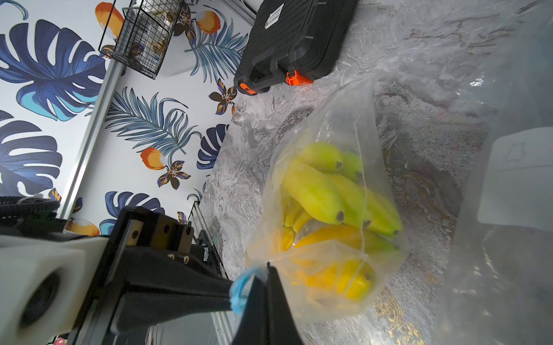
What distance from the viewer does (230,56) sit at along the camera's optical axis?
790 millimetres

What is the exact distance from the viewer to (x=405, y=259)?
19.7 centimetres

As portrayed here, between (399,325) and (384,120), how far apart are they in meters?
0.218

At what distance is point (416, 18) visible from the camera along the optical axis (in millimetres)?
267

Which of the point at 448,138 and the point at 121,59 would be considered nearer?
the point at 448,138

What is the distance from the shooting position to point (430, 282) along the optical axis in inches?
6.99

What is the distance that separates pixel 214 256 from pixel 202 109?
1.735ft

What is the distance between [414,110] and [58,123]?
89.1 cm

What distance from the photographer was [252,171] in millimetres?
516

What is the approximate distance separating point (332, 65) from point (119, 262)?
401 millimetres

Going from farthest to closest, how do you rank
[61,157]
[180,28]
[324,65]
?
[180,28], [61,157], [324,65]

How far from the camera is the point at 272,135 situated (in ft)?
1.588

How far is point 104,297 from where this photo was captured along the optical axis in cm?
12.7

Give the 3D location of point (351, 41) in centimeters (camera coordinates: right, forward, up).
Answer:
(15.4, 35.7, 22.0)

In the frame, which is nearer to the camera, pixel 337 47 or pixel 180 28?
pixel 337 47

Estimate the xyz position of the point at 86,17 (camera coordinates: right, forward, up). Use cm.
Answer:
(-54.1, 57.3, 42.2)

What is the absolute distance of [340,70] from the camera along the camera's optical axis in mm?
359
